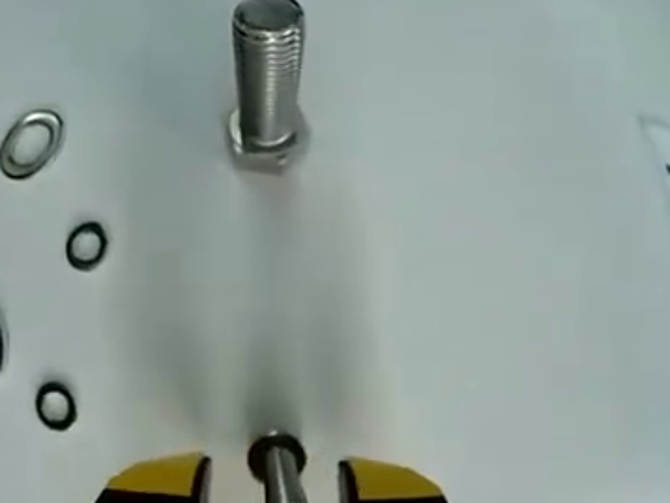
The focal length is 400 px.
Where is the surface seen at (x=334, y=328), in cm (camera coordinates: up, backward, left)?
(-2.6, -13.6, 0.0)

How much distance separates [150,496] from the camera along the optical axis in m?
0.070

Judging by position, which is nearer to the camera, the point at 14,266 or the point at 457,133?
the point at 14,266

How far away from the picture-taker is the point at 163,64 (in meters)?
0.153

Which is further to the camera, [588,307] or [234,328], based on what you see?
[588,307]

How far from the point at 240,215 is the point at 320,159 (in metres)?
0.038

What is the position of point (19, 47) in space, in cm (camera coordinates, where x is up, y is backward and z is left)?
(12.0, -14.5, 16.2)

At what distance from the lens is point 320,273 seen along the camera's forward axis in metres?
0.140

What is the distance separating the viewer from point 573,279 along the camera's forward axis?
0.531ft

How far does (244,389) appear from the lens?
125 millimetres

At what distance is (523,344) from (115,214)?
0.555ft

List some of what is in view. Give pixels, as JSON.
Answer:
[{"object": "small bolt", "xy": [281, 490]}]

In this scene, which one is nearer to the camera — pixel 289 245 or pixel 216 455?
pixel 216 455

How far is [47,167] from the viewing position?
0.132m

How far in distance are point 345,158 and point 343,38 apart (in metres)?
0.068

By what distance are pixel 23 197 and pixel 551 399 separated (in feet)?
0.785

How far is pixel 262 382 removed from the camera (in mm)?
127

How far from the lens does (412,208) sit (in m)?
0.153
